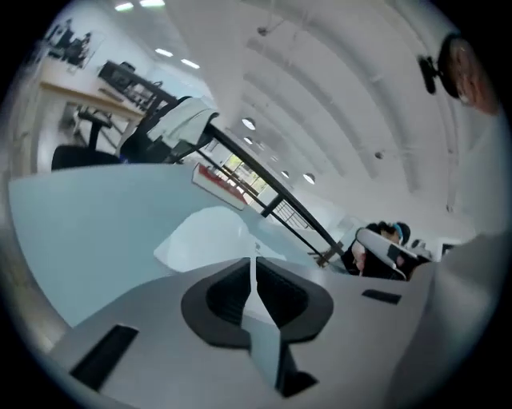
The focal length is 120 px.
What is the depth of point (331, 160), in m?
4.302
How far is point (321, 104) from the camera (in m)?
2.410
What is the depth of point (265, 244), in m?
0.481
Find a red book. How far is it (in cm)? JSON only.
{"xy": [203, 178], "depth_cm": 44.2}
